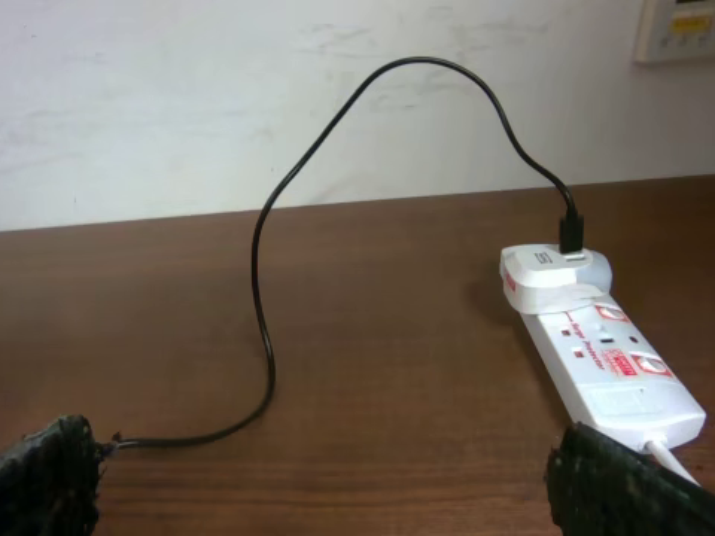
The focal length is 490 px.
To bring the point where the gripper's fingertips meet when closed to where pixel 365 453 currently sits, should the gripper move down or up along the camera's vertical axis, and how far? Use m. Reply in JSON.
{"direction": "down", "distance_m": 0.077}

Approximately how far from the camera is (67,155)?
22.63 inches

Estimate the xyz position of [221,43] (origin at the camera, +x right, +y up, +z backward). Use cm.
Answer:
(-15.1, 24.8, -52.3)

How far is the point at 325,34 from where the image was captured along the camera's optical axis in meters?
0.524

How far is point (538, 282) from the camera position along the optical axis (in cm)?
34.5

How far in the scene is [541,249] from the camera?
363 mm

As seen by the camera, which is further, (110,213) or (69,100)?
(110,213)

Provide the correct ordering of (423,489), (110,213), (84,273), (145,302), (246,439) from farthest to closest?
1. (110,213)
2. (84,273)
3. (145,302)
4. (246,439)
5. (423,489)

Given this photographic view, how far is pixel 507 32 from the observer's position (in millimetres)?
532

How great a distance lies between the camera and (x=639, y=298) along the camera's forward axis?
0.410 m

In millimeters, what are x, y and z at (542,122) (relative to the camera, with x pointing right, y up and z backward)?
(219, 172, -583)

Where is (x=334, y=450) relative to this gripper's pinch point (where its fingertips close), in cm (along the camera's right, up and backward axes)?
(-0.9, -7.7, -20.0)

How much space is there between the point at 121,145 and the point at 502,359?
498 mm

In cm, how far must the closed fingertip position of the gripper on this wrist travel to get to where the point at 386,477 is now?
20.2

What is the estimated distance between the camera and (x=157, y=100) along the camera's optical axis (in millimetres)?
549

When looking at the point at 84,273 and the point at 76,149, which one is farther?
the point at 76,149

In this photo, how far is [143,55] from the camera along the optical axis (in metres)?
0.525

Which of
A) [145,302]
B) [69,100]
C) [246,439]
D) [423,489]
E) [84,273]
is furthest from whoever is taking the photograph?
[69,100]

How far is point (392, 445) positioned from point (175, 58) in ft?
1.550

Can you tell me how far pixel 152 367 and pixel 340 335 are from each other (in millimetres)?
149

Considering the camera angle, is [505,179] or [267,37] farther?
[505,179]

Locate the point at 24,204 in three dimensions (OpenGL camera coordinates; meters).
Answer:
(-0.436, 0.083, -0.604)

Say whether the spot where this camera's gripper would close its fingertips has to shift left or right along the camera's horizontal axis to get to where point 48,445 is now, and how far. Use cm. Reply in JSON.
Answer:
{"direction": "left", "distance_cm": 4.6}

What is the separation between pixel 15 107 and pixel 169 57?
20.0 centimetres

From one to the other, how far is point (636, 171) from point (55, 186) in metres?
0.733

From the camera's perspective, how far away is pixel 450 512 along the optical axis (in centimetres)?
25.7

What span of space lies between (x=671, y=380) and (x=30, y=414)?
424 mm
